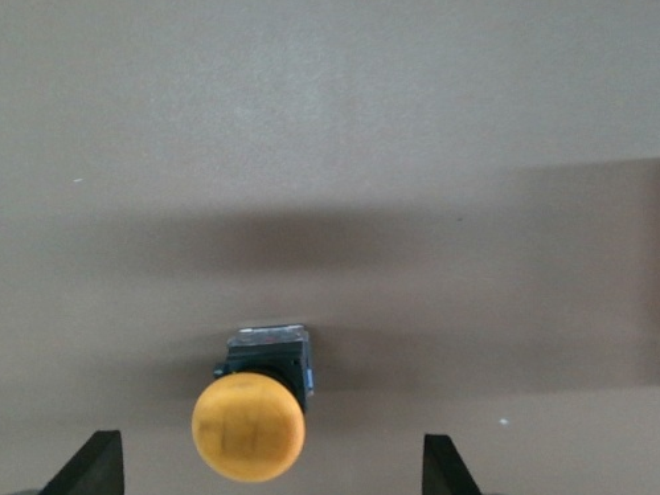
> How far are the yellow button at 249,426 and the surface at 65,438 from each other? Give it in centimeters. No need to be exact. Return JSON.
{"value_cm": 14}
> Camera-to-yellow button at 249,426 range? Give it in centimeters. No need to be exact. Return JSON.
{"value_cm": 17}
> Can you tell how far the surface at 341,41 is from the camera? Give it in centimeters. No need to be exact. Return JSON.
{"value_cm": 23}
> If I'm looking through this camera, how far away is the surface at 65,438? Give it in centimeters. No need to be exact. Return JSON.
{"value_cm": 25}
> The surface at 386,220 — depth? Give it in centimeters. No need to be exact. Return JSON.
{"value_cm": 24}
